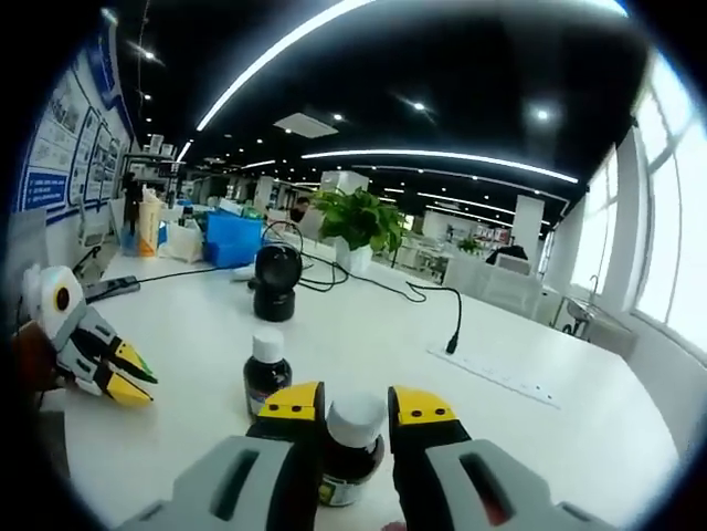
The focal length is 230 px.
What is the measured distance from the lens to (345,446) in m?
0.10

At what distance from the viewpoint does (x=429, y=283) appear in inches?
40.88

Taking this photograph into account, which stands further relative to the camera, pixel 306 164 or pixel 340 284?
pixel 306 164

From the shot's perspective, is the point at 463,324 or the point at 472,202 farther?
the point at 472,202

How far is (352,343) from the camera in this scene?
0.40m

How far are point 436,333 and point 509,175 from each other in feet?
15.61

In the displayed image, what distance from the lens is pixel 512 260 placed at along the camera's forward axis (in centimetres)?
201.8

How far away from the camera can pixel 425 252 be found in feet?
14.05

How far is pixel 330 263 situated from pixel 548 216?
19.414ft

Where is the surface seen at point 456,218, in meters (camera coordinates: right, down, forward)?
(2.126, -1.263, 5.005)

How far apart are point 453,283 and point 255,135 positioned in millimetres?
5450

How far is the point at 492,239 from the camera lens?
4719mm

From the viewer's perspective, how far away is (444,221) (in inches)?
200.20

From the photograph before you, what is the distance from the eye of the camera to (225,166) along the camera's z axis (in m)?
4.98

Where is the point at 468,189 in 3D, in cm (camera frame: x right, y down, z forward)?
(244.7, -196.0, 485.7)

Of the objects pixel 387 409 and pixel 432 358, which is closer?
pixel 387 409

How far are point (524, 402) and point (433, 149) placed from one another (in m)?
4.40

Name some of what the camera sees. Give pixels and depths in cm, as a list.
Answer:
- white-capped bottle [354,443]: 9.4 cm
- stand [275,282]: 38.4 cm
- potted plant [359,221]: 79.5 cm
